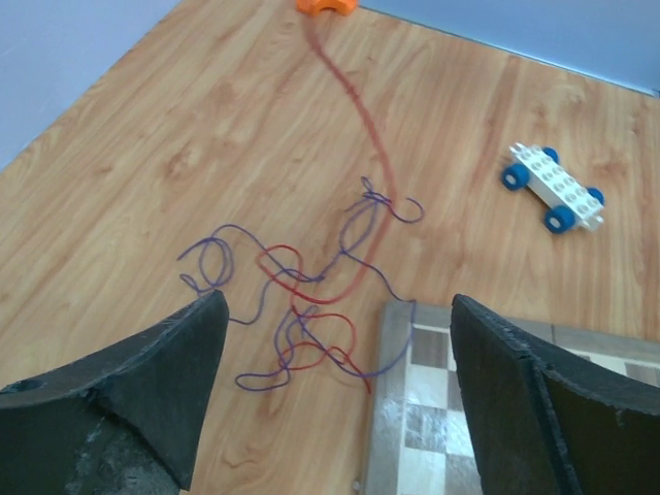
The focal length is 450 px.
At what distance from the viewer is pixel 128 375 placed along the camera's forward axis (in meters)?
0.08

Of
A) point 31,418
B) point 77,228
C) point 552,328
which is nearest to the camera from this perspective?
point 31,418

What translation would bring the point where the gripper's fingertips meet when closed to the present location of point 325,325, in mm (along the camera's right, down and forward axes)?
(-6, 48, 236)

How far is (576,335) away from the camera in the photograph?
1.202ft

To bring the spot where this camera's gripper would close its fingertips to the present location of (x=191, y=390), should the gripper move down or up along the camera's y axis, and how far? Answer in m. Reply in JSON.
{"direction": "down", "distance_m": 0.017}

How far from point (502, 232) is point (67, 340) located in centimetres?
40.8

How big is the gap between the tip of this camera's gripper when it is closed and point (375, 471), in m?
0.21

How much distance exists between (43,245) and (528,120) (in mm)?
542

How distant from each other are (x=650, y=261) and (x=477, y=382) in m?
0.43

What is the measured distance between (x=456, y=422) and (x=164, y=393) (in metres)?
0.28

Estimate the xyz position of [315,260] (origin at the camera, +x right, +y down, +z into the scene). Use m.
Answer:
(-0.014, 0.012, 0.418)

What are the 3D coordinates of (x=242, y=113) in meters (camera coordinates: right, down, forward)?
(-0.099, -0.152, 0.511)

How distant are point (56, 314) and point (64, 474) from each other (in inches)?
14.48

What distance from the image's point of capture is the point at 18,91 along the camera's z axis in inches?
17.15

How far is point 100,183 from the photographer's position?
0.45 meters

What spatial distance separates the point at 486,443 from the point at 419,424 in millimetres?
229

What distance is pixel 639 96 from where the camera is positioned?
57.7 cm

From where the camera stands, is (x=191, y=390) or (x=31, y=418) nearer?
(x=31, y=418)

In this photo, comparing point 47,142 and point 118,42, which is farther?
point 118,42

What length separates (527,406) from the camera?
87 mm

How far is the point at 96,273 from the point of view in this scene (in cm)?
39.8

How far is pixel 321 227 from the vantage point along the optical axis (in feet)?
1.44

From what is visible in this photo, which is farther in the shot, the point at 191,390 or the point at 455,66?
the point at 455,66

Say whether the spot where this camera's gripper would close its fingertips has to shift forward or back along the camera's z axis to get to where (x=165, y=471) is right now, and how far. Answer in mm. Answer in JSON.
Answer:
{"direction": "back", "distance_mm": 52}

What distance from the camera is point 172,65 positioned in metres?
0.55

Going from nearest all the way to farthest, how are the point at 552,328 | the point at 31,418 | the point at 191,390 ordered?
the point at 31,418
the point at 191,390
the point at 552,328

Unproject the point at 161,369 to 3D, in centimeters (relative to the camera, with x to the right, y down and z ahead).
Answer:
(-3.5, 2.6, 9.4)
